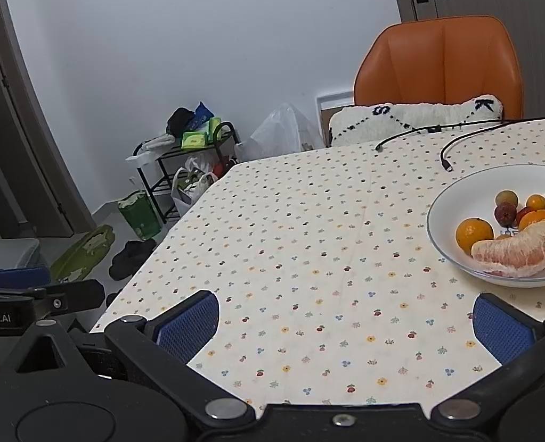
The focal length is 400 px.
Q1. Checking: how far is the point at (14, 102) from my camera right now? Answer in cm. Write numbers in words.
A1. Two hundred thirty-eight centimetres

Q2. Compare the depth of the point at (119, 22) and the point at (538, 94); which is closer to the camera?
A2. The point at (538, 94)

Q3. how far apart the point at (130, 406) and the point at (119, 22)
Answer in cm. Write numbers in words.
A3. Two hundred forty-eight centimetres

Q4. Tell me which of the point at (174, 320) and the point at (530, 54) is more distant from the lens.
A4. The point at (530, 54)

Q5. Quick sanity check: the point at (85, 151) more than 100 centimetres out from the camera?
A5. Yes

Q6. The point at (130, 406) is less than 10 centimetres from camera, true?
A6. Yes

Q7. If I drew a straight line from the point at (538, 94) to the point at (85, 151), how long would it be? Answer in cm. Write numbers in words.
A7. Two hundred ninety centimetres

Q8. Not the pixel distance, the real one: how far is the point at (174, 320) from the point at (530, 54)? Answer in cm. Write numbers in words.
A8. One hundred ninety-two centimetres

